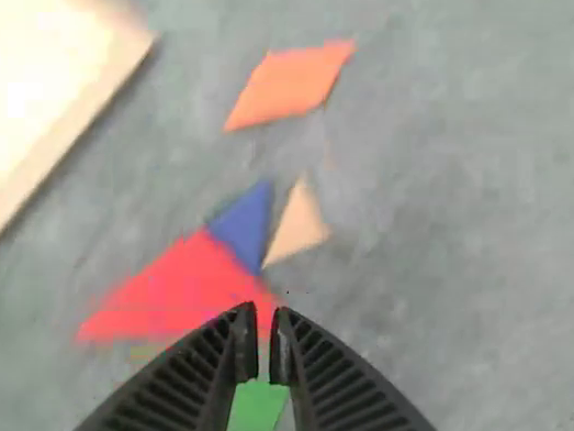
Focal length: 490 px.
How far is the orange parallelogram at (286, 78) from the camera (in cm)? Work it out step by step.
Actual size ≈ 3.1 cm
Opposite edges: (280, 51), (296, 114)
Apparent size = √((296 − 280)² + (114 − 51)²) = 65 px
Depth = focal length × actual size / apparent size = 490 × 3.1 / 65 = 23.4 cm
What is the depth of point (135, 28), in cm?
20.9
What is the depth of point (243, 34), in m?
0.230
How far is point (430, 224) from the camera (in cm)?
26.8
